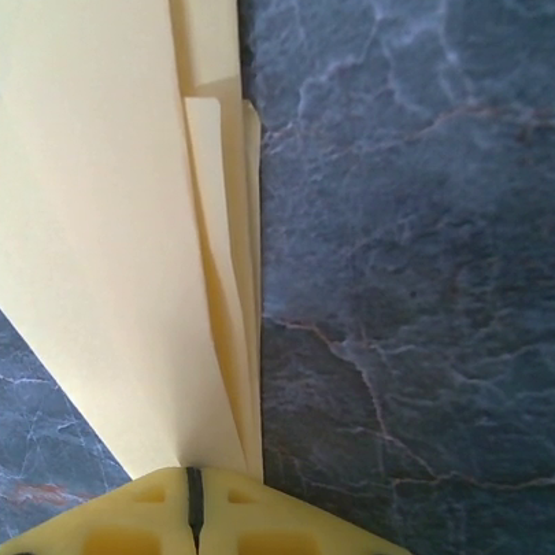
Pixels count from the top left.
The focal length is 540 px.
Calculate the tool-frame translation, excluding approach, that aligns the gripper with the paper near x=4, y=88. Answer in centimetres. You'd move 3.2 centimetres left and 6.5 centimetres up.
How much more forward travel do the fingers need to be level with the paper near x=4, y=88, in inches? I'd say 0.8 inches.
